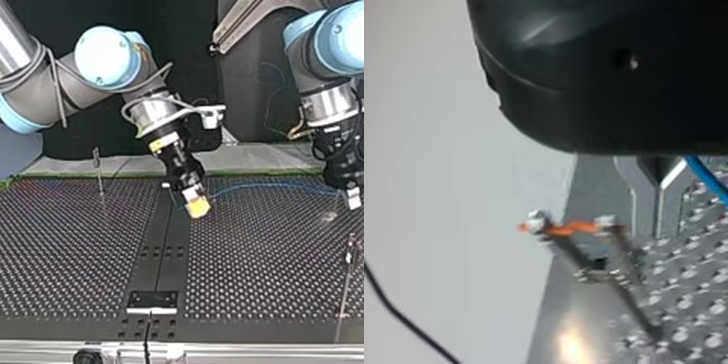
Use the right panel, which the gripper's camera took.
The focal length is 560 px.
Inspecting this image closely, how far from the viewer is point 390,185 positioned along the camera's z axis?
468 mm

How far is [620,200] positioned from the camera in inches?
15.11

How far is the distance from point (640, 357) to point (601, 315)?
1.42 inches

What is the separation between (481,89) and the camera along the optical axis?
19.17 inches

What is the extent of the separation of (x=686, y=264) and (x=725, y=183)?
0.063 meters

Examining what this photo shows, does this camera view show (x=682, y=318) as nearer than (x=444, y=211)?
Yes

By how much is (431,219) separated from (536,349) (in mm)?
141

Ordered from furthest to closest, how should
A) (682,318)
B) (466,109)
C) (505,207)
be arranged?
(466,109) → (505,207) → (682,318)

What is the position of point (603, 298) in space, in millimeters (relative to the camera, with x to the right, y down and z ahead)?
(36, 74, 355)

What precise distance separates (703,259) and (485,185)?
0.178 metres

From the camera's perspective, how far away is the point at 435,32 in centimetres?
53.8

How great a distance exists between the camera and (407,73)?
0.525 metres

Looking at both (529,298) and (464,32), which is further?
(464,32)

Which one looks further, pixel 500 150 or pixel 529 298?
pixel 500 150

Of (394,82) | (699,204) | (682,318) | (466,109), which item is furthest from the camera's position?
(394,82)

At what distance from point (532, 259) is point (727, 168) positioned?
14.7cm

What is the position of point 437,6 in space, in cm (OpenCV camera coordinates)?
(-10.2, -16.6, 55.4)

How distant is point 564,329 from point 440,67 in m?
0.273

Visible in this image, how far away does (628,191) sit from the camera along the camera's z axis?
38.5 centimetres

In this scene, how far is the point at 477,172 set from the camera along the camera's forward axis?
1.463 feet

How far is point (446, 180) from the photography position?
0.453 m

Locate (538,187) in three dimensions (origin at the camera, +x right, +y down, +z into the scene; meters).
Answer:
(-0.005, 0.004, 0.421)

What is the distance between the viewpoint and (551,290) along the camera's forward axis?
1.209 feet
